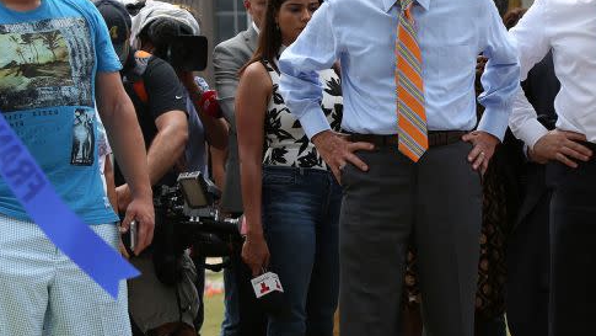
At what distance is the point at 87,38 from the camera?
208 inches

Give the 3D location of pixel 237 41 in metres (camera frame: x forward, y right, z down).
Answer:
(7.58, -0.27, -0.57)

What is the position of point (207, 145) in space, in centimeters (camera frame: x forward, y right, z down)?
(819, -44, -11)

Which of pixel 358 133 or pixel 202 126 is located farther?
pixel 202 126

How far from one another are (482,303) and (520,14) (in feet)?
5.20

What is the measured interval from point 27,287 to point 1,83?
2.05 ft

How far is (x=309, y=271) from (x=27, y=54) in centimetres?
190

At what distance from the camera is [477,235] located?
5820 millimetres

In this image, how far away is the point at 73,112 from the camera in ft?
17.1

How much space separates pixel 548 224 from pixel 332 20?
1.58 m

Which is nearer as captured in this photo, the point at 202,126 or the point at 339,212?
the point at 339,212

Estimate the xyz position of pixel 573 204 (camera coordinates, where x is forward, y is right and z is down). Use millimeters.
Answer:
(6151, 1025, 137)

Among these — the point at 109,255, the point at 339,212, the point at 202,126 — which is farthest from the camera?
the point at 202,126

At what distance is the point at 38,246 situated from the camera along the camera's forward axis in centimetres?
515

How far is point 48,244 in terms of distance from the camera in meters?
5.15

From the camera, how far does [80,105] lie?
524 centimetres

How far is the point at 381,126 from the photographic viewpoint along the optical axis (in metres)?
5.77

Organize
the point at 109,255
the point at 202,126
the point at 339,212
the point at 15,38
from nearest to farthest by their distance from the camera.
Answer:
1. the point at 109,255
2. the point at 15,38
3. the point at 339,212
4. the point at 202,126

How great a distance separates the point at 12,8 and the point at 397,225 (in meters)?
1.51

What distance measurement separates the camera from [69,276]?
17.0ft

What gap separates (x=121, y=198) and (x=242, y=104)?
2.06ft

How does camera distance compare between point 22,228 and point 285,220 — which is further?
point 285,220

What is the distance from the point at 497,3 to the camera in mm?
7535
